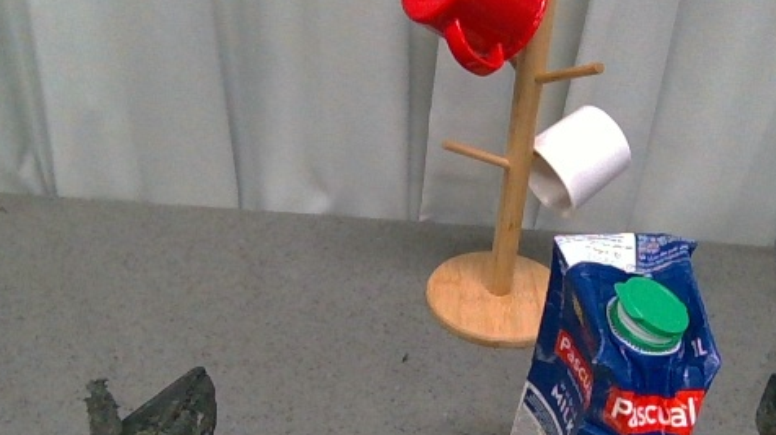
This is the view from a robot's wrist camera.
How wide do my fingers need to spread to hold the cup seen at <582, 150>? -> 6.2 centimetres or so.
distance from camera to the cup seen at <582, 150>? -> The camera is 50.7 centimetres from the cup seen at <582, 150>.
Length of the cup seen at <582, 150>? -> Looks like 9.1 centimetres.
